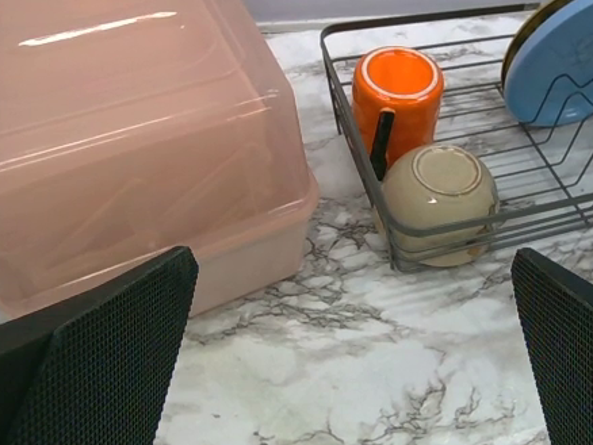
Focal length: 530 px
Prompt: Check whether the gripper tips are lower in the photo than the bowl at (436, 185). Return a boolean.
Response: True.

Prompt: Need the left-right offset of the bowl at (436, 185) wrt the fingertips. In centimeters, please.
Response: 5.6 cm to the right, more or less.

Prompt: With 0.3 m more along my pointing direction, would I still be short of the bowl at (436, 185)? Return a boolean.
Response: False

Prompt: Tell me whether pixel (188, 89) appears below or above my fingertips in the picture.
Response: In the picture, pixel (188, 89) is above the fingertips.

